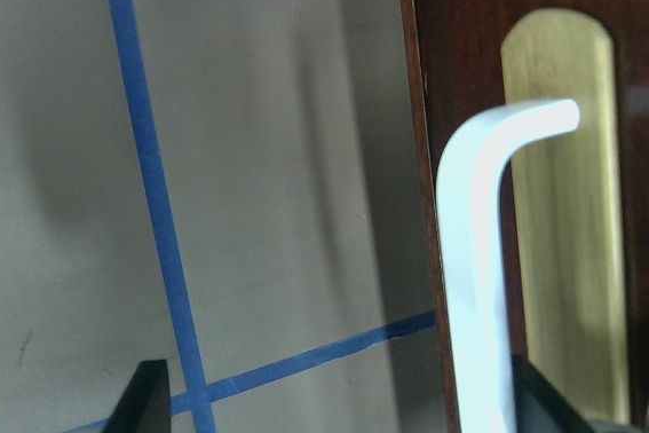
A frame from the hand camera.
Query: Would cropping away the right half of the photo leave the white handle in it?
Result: No
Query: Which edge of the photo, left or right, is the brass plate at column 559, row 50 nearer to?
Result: Right
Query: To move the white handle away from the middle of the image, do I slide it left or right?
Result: Right
